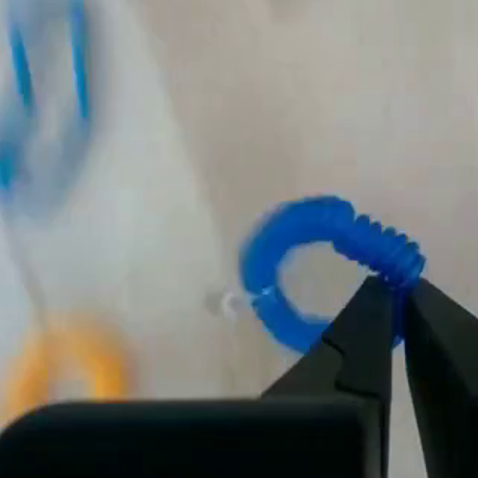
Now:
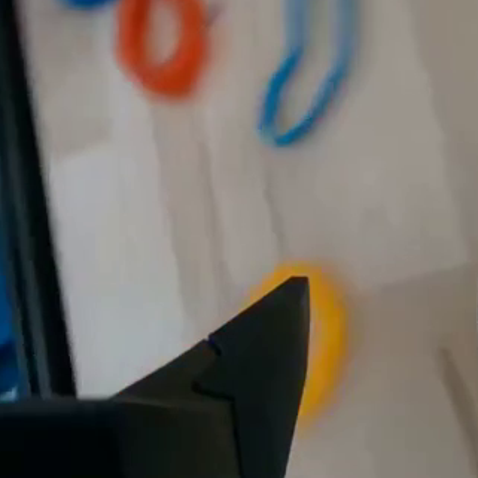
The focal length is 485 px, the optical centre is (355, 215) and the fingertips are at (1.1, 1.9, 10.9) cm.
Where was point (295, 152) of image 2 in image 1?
[43, 202]
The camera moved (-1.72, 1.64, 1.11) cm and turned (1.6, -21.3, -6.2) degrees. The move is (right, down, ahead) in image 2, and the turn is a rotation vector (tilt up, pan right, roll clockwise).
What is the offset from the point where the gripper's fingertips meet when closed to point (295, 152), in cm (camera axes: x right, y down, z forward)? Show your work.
Match in image 1: (43, 202)
Lens distortion: small
With the camera's turn undone = (43, 202) rotated by (-1.6, 21.3, 6.2) degrees = (259, 197)
Shift in y = 197 − 152 = 45 px
Pixels from centre = 197 − 215 = -18 px
Depth = (focal length × move down − pixels from centre × move ahead) ÷ shift = (485 × 1.64 − (-18) × 1.11) ÷ 45 = (795.4 − (-19.98)) ÷ 45 = 815.38 ÷ 45 = 18.1 cm
Right of the camera = (x − centre x) × depth ÷ focal length = (295 − 355) × 18.1 ÷ 485 = -2.2 cm
Down from the camera = (y − centre y) × depth ÷ focal length = (152 − 215) × 18.1 ÷ 485 = -2.4 cm
Offset = (right, down, depth) − fingertips = (-2.2, -2.4, 18.1) − (1.1, 1.9, 10.9) = (-3.3, -4.3, 7.2) cm
Would closing now pinch that exact spot? no
